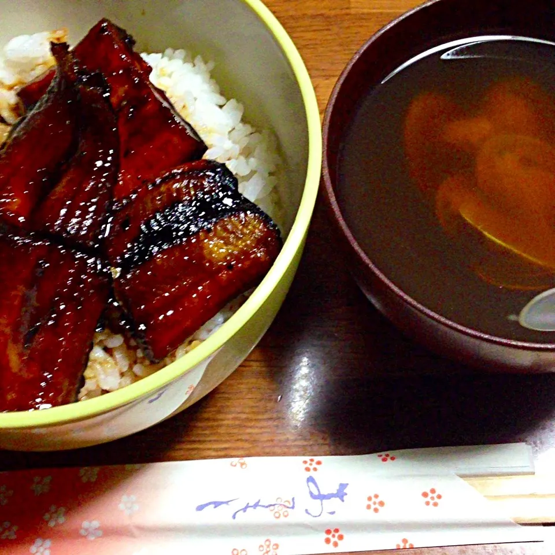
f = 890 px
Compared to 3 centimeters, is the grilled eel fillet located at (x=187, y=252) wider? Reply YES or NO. YES
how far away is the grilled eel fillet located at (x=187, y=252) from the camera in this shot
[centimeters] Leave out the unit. 33.4
